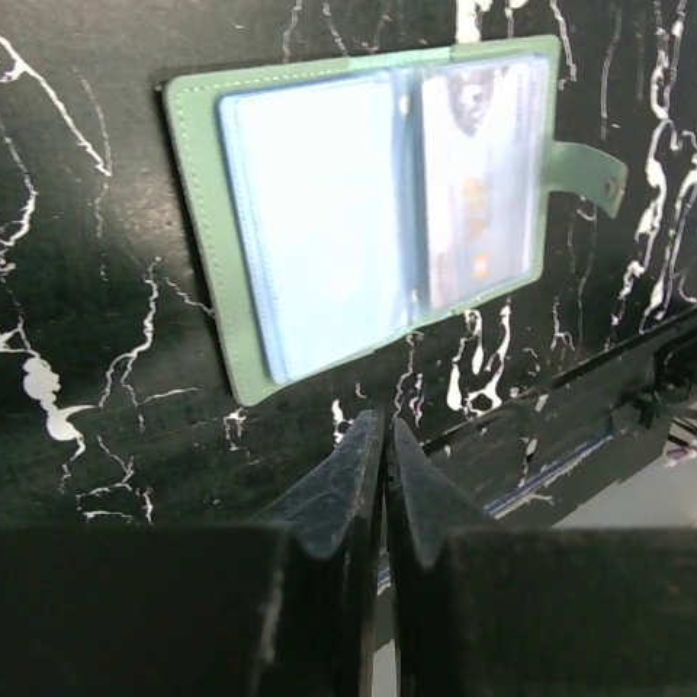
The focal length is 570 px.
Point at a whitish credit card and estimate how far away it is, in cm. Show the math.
Pixel: (482, 108)
Edges: (485, 61), (485, 289)
Size in the image = 289 - 61 = 228 px
Physical size: about 8.8 cm
Distance from the camera = focal length * physical size / size in the image = 570 * 8.8 / 228 = 22.0 cm
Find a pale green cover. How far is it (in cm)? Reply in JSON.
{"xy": [577, 167], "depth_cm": 24.6}
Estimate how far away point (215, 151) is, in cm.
15.9
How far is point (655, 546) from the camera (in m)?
0.033
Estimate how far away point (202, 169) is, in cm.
15.8
